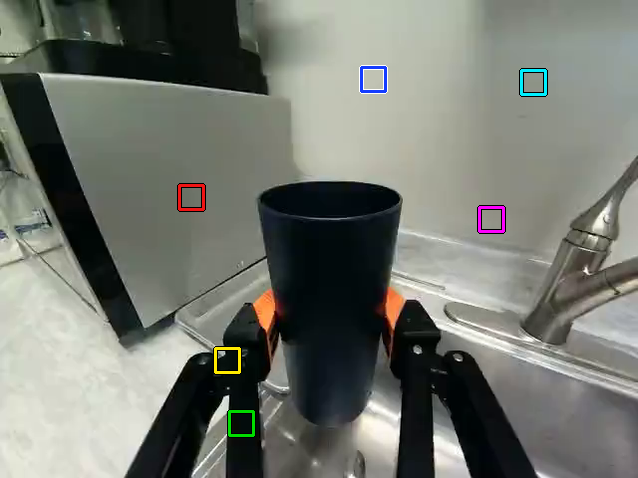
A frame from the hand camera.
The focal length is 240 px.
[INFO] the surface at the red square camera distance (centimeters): 33.0
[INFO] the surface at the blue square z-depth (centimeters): 42.8
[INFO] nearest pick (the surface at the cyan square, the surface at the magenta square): surface at the cyan square
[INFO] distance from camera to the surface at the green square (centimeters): 9.2
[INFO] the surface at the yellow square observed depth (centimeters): 12.2
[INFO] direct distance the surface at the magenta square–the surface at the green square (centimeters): 47.7
